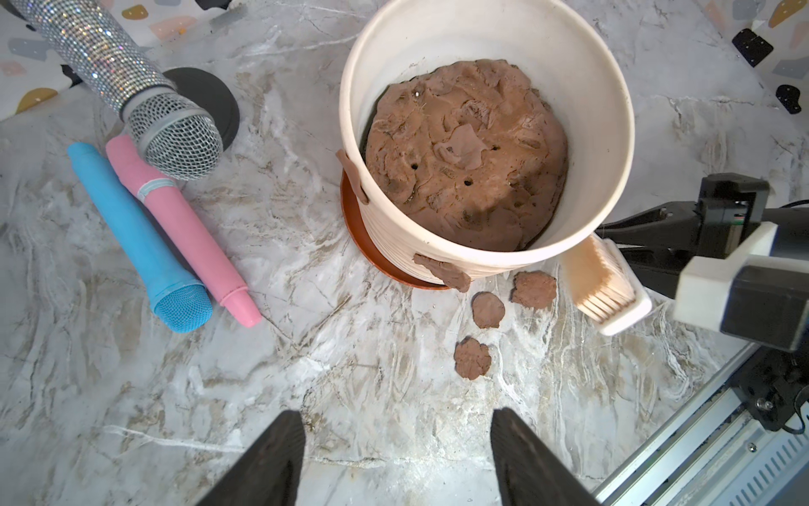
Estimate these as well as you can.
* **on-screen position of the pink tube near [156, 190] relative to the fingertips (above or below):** above
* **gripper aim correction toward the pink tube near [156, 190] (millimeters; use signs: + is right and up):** -256, 17
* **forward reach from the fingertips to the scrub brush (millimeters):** 100
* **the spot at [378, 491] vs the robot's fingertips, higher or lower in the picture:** lower
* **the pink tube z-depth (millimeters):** 299
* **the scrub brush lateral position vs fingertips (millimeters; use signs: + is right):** 144
